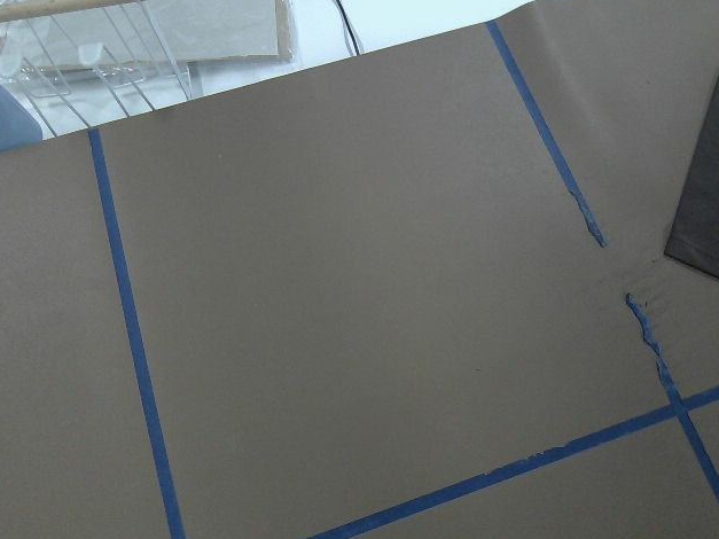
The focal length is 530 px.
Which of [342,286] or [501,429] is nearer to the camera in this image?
[501,429]

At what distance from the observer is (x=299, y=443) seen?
420mm

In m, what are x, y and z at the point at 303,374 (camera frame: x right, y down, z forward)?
(-0.046, 0.086, 0.436)

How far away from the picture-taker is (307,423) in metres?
0.425

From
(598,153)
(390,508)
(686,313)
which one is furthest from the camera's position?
(598,153)

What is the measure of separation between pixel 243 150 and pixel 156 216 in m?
0.098

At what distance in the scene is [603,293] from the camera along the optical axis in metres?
0.458

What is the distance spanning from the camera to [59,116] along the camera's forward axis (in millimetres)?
574

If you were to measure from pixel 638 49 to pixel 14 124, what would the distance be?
2.017ft

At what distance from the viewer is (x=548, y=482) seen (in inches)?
16.25

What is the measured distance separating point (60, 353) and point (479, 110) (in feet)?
1.410

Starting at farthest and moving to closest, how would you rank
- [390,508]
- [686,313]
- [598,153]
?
[598,153] → [686,313] → [390,508]

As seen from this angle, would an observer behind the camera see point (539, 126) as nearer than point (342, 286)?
No

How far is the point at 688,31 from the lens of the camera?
0.540m

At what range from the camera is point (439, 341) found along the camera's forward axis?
0.445 m

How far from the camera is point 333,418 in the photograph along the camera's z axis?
0.426m

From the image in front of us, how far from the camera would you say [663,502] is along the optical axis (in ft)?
1.341

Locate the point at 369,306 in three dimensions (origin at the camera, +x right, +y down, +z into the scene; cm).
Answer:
(0.9, 3.2, 45.3)

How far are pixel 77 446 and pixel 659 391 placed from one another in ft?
1.537

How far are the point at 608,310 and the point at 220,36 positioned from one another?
1.719 ft

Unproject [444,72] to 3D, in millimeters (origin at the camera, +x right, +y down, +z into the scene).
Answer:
(83, -193, 522)

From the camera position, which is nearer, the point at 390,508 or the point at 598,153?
the point at 390,508

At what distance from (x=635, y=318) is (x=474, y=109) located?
0.239 m
